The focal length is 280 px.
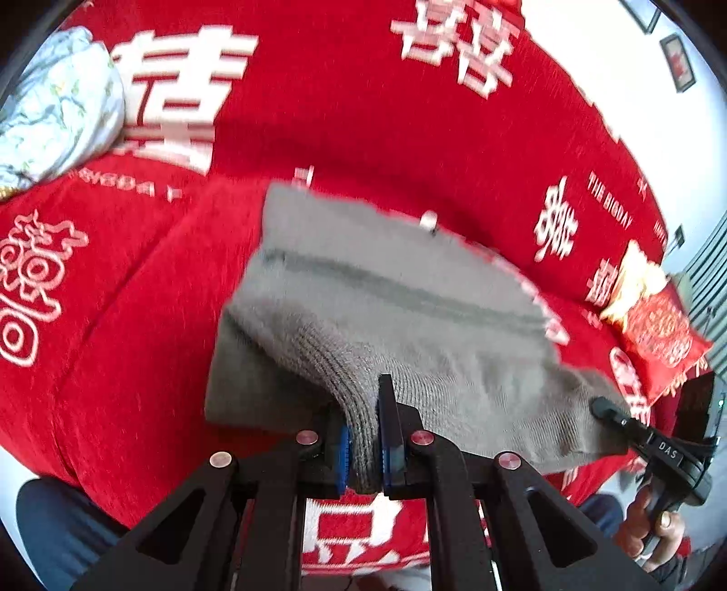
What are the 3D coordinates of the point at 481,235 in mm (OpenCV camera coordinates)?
(243, -156, 537)

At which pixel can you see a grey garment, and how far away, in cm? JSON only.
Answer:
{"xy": [386, 309], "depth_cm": 26.5}

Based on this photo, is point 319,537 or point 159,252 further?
point 159,252

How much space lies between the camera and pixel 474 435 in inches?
6.69

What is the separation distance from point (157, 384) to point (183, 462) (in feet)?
0.187

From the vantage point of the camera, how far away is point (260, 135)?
0.374 meters

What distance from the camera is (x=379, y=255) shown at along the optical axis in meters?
0.311

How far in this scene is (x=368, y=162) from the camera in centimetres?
42.6

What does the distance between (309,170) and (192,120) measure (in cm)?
24.2

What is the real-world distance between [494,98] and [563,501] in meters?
0.594

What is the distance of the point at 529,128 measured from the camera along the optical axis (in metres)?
0.419

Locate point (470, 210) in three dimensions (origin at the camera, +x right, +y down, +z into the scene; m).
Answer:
(0.200, -0.190, 0.485)

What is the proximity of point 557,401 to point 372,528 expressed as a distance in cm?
19.8

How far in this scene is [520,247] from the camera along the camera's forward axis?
553 mm

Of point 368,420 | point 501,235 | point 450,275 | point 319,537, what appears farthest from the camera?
point 501,235

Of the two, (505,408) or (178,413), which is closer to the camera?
(178,413)

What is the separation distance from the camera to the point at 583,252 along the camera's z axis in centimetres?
60.3

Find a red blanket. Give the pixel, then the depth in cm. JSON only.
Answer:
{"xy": [136, 341], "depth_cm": 16.3}

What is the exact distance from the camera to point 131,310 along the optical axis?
17.7cm
